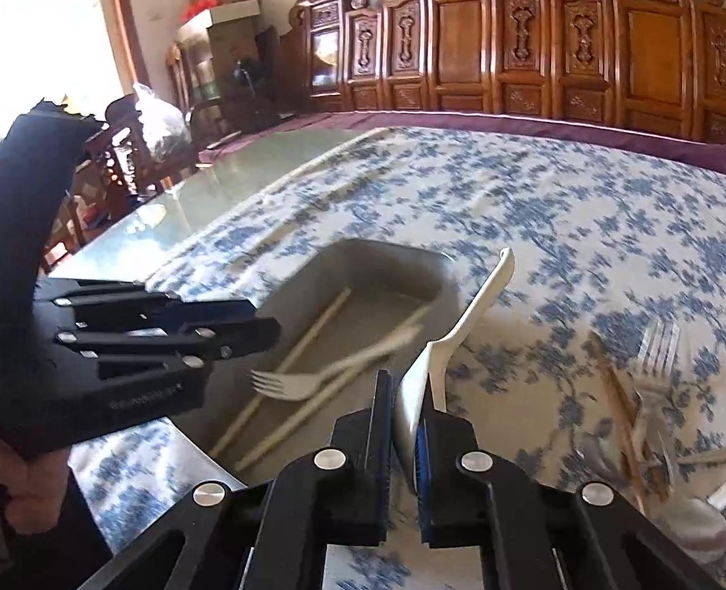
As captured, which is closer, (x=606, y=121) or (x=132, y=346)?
(x=132, y=346)

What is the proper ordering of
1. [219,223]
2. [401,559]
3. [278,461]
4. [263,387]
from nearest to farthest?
[401,559], [278,461], [263,387], [219,223]

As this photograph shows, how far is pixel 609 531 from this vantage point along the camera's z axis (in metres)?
0.051

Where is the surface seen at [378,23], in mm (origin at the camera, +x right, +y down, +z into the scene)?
(36, -1147, 1350)

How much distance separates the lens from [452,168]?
54.8 centimetres

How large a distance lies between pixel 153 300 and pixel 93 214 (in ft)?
4.717

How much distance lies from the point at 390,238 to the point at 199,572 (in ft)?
1.274

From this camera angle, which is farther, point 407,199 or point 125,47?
point 125,47

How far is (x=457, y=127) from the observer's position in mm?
1109

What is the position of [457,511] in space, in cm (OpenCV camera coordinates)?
(1.8, 4.4, 6.7)

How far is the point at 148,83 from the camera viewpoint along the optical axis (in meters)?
1.717

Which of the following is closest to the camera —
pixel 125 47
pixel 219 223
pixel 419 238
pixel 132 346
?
pixel 132 346

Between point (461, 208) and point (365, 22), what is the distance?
1438 mm

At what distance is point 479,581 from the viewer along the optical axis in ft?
0.488

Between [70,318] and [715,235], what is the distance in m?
0.559

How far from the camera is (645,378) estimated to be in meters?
0.205

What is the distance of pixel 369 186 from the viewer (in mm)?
549

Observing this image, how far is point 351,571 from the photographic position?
0.550 feet

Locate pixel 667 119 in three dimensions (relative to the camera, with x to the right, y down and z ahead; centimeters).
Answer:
(91.3, -54.3, 81.9)

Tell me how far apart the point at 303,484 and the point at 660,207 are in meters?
0.500

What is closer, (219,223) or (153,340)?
(153,340)

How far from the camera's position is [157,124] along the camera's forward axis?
1.620m

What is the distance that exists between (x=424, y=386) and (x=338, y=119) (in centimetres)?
157.2
